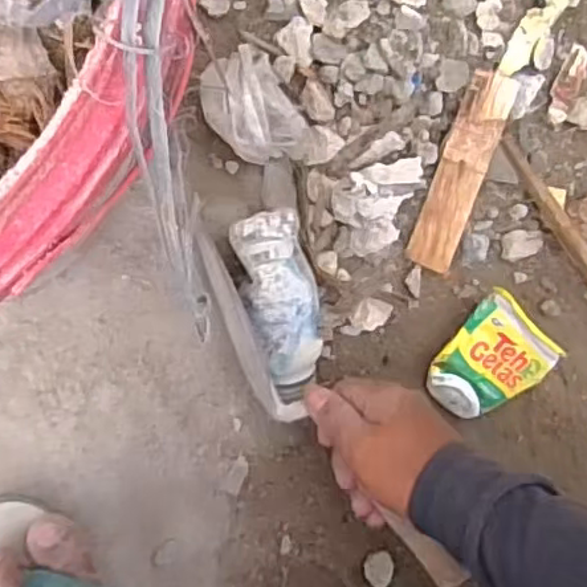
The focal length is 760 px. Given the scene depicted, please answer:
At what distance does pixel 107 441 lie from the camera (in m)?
0.551

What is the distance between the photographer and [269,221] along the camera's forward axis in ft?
1.619

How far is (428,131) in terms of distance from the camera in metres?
0.550

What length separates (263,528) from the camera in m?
0.576

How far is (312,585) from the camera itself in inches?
22.86

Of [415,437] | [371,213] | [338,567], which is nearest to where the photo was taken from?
[415,437]

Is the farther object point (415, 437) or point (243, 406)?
point (243, 406)

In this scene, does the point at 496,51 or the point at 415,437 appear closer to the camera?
the point at 415,437

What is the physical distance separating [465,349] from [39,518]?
315mm

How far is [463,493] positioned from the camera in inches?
16.90

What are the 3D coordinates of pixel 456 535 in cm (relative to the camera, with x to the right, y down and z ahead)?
(9.1, 13.4, 43.1)

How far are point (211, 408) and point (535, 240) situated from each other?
0.909 feet

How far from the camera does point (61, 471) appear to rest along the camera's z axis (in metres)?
0.541

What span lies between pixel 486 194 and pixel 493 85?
8.3 centimetres

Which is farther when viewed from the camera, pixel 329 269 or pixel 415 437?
pixel 329 269

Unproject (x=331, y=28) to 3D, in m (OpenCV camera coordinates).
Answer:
(0.028, -0.191, 0.535)

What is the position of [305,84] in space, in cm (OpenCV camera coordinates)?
(0.9, -15.3, 54.5)

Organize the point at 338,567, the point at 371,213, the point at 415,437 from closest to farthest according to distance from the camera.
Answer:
the point at 415,437 → the point at 371,213 → the point at 338,567

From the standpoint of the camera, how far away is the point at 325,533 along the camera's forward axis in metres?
0.581

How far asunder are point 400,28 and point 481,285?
0.668 feet

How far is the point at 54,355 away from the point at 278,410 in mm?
165

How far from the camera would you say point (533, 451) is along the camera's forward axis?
0.601m

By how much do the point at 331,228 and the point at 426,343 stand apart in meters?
0.118
